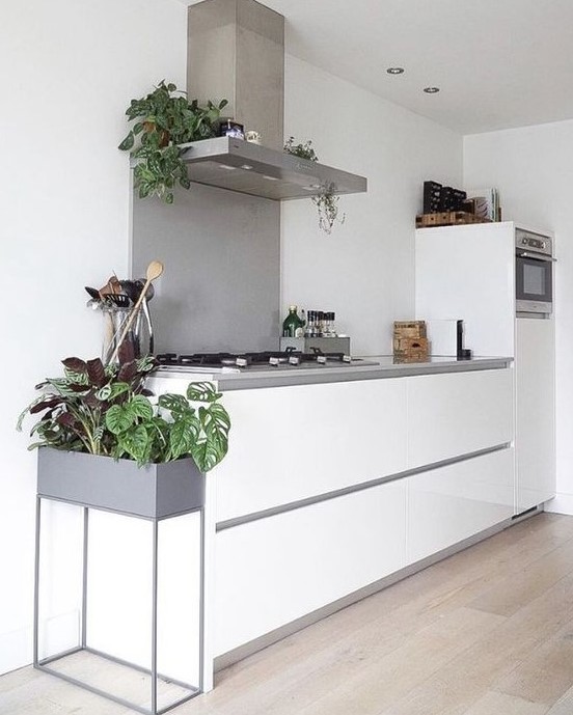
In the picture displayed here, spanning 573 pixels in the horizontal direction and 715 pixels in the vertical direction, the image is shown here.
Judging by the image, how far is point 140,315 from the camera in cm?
284

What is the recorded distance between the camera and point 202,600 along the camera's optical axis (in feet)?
7.89

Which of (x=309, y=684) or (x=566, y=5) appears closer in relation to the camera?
(x=309, y=684)

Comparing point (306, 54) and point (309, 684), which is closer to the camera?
point (309, 684)

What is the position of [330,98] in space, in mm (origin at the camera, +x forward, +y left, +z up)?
(4070, -227, 1335)

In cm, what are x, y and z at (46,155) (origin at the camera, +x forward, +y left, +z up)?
(266, 81, 68)

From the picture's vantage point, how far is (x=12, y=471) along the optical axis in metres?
2.58

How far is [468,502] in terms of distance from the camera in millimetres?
4008

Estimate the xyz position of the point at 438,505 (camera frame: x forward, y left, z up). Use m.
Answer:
(3.73, -0.72, -0.70)

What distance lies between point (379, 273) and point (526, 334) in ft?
3.07

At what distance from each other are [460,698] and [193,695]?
32.0 inches

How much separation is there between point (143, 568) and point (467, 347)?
2671 mm

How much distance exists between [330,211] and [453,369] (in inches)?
38.3

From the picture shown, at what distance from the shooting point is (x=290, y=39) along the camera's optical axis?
11.8 feet

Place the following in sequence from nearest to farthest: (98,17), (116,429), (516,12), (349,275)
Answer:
(116,429)
(98,17)
(516,12)
(349,275)

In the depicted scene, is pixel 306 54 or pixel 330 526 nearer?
pixel 330 526

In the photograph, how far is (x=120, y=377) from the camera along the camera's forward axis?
2.45m

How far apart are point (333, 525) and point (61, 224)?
1485mm

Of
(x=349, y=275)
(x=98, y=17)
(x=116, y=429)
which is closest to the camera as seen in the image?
(x=116, y=429)

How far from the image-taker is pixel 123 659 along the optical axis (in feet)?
8.60

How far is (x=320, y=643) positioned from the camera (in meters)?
2.82

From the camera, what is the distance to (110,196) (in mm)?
2881

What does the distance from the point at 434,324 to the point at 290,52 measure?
1.71 m
